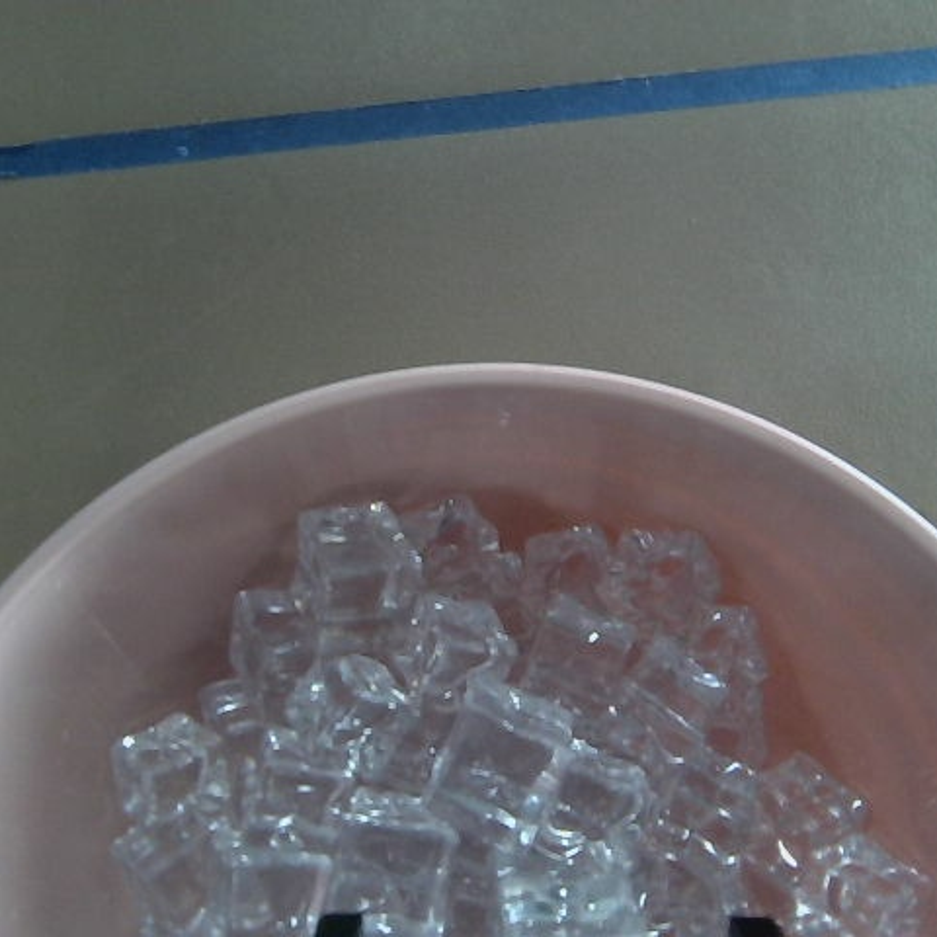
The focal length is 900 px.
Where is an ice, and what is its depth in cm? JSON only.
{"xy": [395, 850], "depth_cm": 18.4}
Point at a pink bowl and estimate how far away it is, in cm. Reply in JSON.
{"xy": [910, 682], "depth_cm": 16.5}
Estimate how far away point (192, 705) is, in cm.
19.7
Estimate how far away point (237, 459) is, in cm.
14.7
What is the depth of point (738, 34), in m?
0.252
